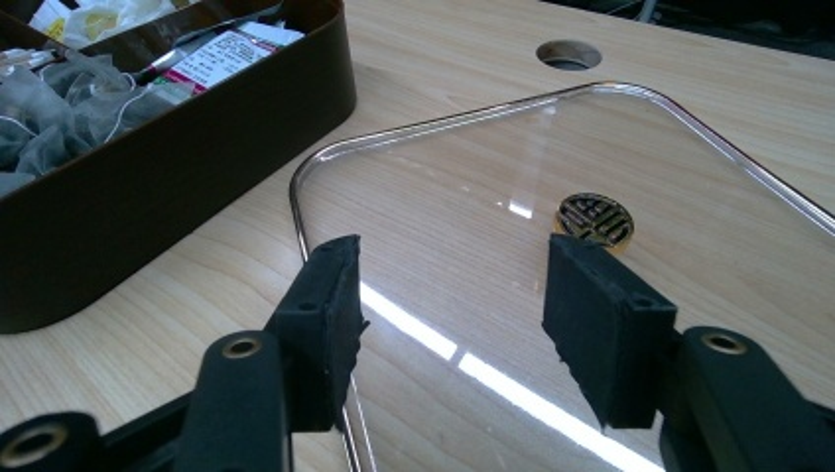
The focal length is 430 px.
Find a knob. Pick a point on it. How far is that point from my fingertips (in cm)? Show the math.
Where the fingertips would meet: at (450, 260), depth ~ 11.2 cm
Knob: at (595, 217), depth ~ 18.5 cm
Ahead = object depth - fingertip depth = 18.5 - 11.2 = 7.3 cm
Right of the fingertips ~ 6.9 cm
Down from the fingertips ~ -1.5 cm
Distance = sqrt(ahead**2 + right**2 + down**2) = sqrt(7.3**2 + 6.9**2 + (-1.5)**2) = 10.2 cm
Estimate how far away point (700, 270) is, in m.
0.200
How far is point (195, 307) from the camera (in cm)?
19.7
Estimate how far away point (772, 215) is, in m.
0.220
